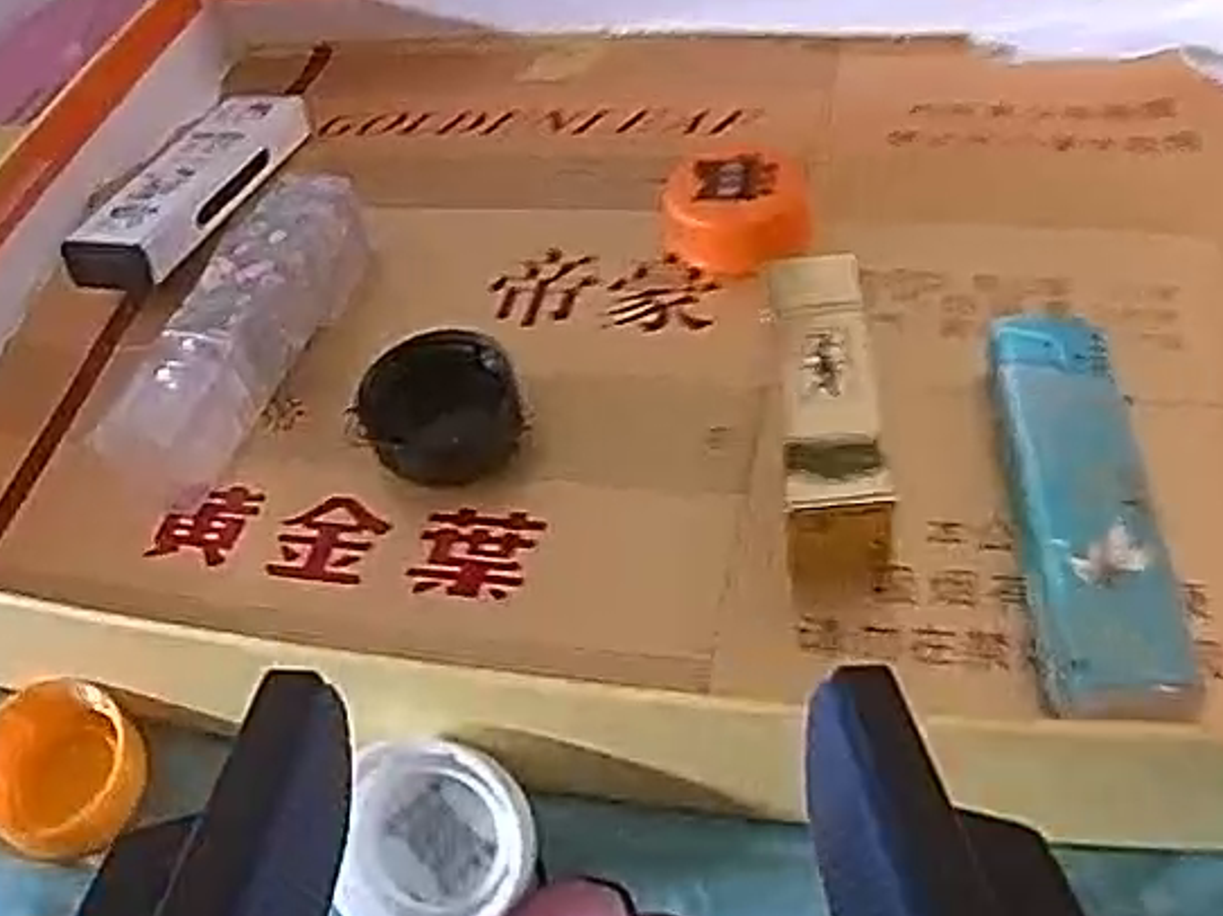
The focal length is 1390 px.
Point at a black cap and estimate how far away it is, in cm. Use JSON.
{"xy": [447, 409], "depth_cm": 25.9}
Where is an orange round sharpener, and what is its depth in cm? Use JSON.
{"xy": [741, 213], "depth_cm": 27.6}
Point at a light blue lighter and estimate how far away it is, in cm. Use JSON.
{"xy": [1090, 522], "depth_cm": 20.9}
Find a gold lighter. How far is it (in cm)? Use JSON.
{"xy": [831, 443], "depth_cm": 22.3}
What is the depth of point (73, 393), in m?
0.29
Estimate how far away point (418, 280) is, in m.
0.30
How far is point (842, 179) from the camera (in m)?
0.30
